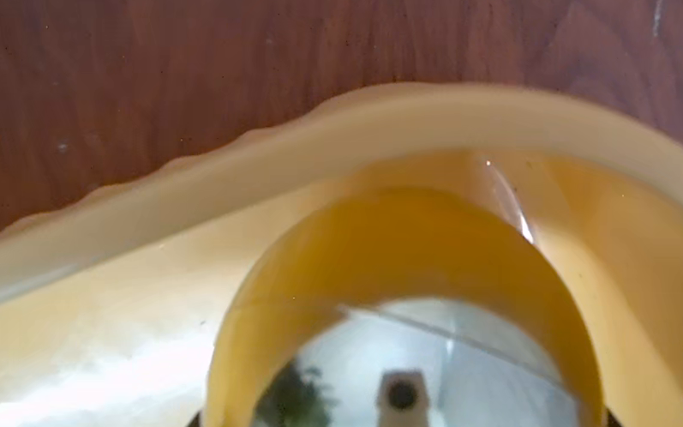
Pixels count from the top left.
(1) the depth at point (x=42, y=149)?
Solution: 12.4cm
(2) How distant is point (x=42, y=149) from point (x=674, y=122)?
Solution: 13.5cm
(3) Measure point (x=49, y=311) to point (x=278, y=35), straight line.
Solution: 7.5cm
